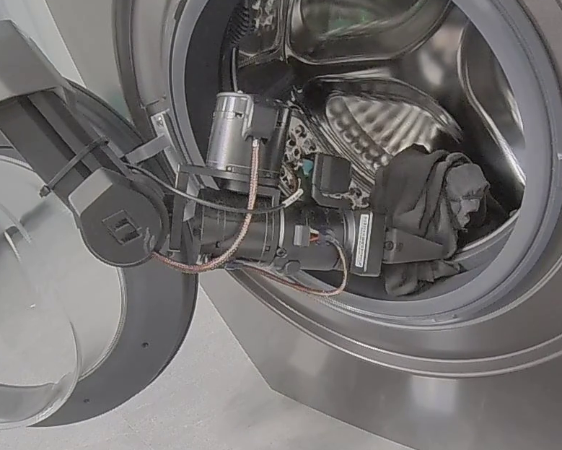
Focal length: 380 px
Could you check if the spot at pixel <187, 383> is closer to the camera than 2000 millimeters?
yes
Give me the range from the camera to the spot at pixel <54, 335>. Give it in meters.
0.421 meters
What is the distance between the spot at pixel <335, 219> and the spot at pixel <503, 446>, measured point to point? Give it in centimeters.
33.3 centimeters
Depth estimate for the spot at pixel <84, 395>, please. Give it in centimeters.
45.0 centimeters
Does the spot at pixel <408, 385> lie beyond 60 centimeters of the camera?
no
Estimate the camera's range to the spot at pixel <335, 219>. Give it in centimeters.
30.0 centimeters
